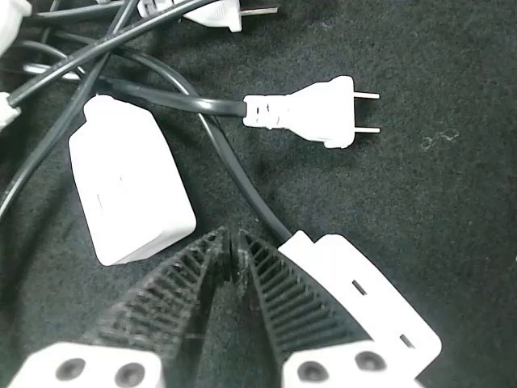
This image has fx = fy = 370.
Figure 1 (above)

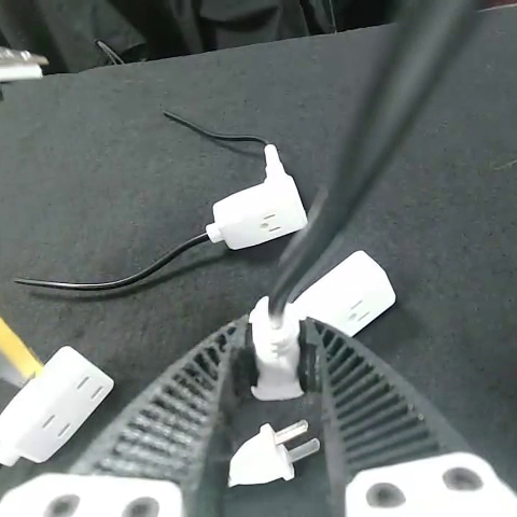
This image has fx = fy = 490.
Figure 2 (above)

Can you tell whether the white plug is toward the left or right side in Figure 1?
left

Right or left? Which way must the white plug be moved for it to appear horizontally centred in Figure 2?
right

